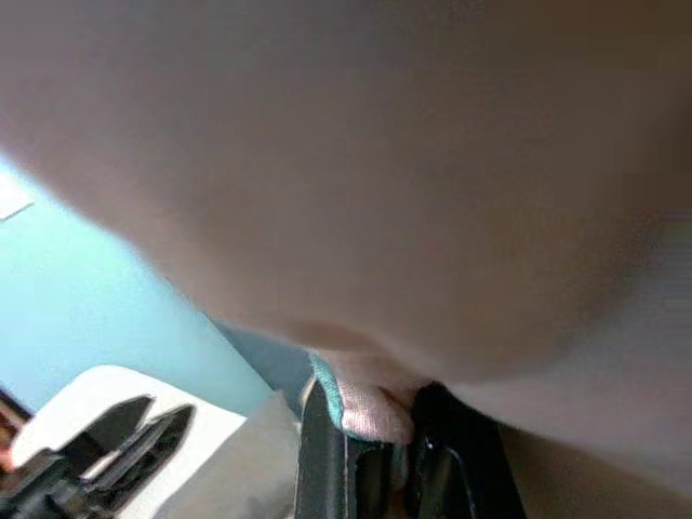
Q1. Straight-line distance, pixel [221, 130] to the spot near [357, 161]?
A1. about 1.4cm

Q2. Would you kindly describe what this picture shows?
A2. A blurry, brownish-pink surface fills most of the close-up view, with black gripper fingers pinching pink and teal fabric below it, and a light blue surface and another black gripper on the left.

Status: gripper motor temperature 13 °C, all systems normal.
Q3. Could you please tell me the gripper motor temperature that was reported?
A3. The reported gripper motor temperature is 13 °C.

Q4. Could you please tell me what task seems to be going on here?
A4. Gripping a piece of fabric

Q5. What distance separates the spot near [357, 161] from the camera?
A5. about 4.8cm

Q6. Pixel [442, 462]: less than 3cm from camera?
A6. no

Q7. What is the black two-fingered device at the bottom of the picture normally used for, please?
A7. It is normally used for grasping and holding objects.

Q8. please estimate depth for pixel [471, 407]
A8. about 6.8cm

